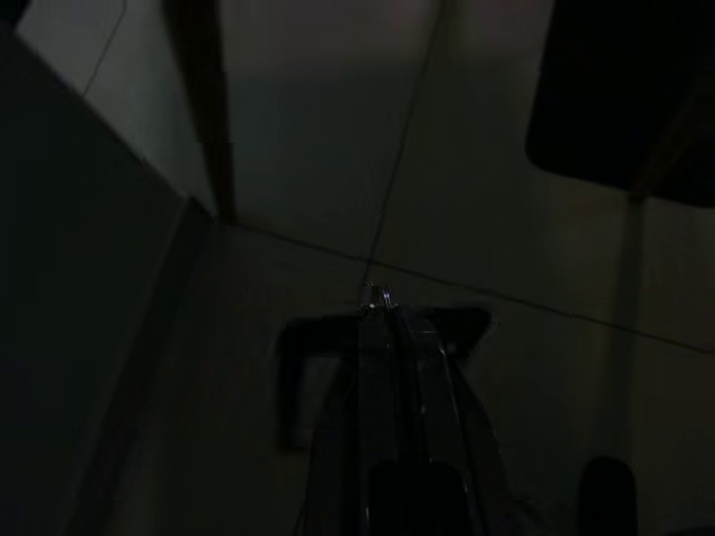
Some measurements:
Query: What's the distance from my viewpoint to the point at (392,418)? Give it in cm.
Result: 7.3 centimetres
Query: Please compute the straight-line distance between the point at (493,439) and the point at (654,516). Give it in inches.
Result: 29.7 inches
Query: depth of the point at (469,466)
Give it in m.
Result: 0.068 metres
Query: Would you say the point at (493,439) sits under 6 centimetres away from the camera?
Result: No
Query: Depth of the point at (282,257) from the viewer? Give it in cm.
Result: 72.8 centimetres
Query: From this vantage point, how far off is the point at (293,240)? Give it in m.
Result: 0.734 metres
